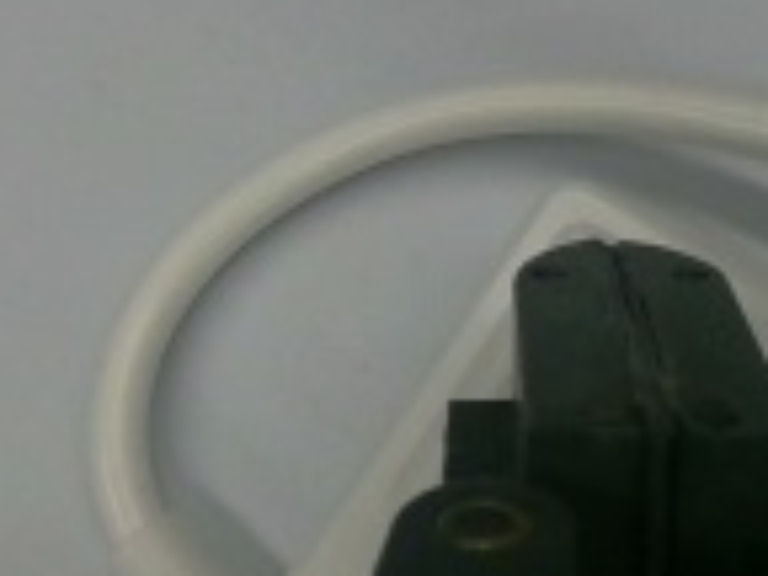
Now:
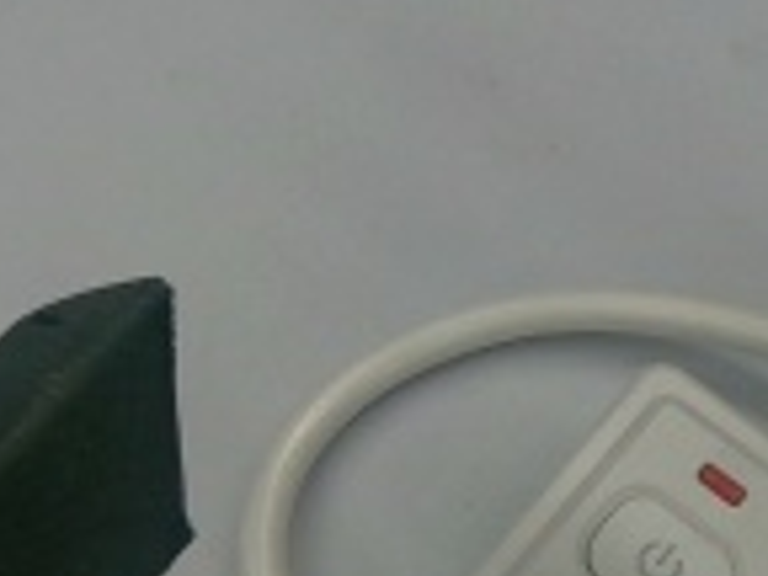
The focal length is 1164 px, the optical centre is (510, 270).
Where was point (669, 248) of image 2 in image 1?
[572, 12]
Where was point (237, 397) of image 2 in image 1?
[69, 274]
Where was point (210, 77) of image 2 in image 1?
out of view
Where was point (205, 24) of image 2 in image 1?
out of view
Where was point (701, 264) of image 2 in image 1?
[613, 27]
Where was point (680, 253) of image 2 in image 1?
[585, 17]
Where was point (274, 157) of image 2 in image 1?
out of view
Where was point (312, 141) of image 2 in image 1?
out of view
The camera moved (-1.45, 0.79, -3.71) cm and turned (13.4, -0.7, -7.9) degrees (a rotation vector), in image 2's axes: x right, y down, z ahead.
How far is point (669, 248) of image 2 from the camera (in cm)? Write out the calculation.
Match in image 1: (572, 12)
Lens distortion: small
With the camera's turn undone = (572, 12) rotated by (-13.4, 0.7, 7.9) degrees = (600, 299)
Shift in x = 600 - 669 = -69 px
Pixels from centre = 600 - 510 = 90 px
Depth = (focal length × move right - pixels from centre × move ahead) / shift = (1164 × (-1.45) - 90 × (-3.71)) / (-69) = (-1687.8 - (-333.9)) / (-69) = -1353.9 / (-69) = 19.6 cm
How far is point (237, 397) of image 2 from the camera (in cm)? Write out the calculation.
Match in image 1: (69, 274)
Lens distortion: small
With the camera's turn undone = (69, 274) rotated by (-13.4, 0.7, 7.9) degrees = (60, 488)
Shift in x = 60 - 237 = -177 px
Pixels from centre = 60 - 510 = -450 px
Depth = (focal length × move right - pixels from centre × move ahead) / shift = (1164 × (-1.45) - (-450) × (-3.71)) / (-177) = (-1687.8 - 1669.5) / (-177) = -3357.3 / (-177) = 19.0 cm
